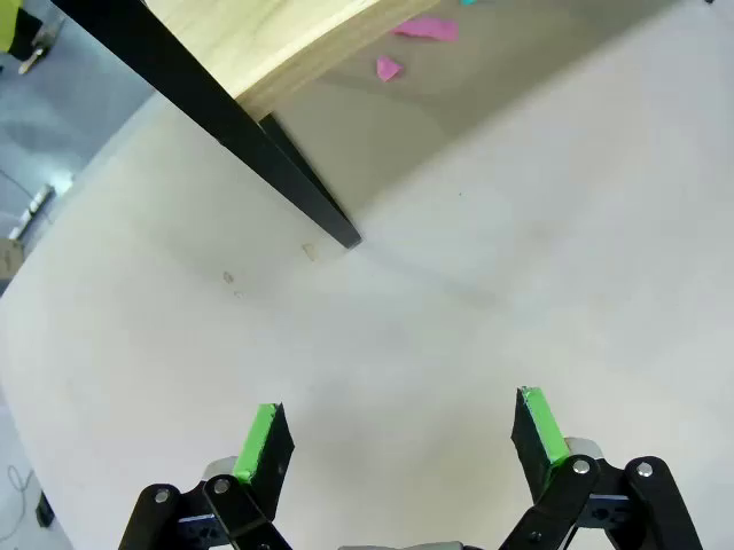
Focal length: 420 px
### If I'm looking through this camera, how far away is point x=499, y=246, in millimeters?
Depth: 236 millimeters.

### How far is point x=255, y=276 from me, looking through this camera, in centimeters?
Estimated at 26 centimeters.

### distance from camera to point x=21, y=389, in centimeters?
Approximately 30 centimeters.

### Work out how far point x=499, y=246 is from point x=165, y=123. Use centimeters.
They're about 28 centimeters apart.

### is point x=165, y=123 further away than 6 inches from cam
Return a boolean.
True

